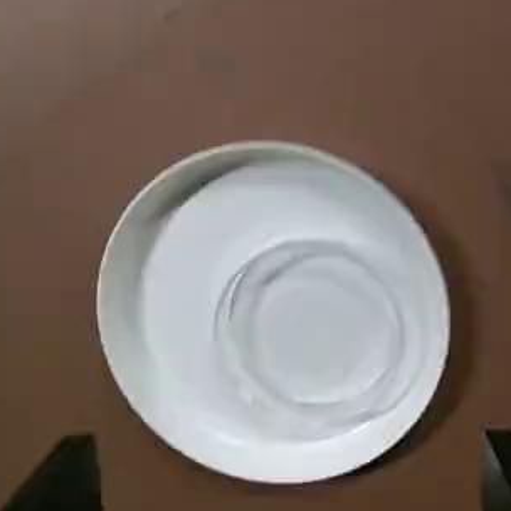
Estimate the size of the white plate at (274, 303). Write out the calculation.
Real size ≈ 18.5 cm
Edge pixels: (98, 312), (447, 312)
Size in pixels = 447 - 98 = 349 px
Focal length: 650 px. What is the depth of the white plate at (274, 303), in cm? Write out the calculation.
Distance from the camera = focal length · real size / size in pixels = 650 · 18.5 / 349 = 34.5 cm
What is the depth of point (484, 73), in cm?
31.6
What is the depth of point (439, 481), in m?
0.360
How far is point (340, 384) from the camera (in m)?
0.351
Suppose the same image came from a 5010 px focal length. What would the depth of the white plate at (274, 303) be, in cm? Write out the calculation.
Distance from the camera = focal length · real size / size in pixels = 5010 · 18.5 / 349 = 265.6 cm
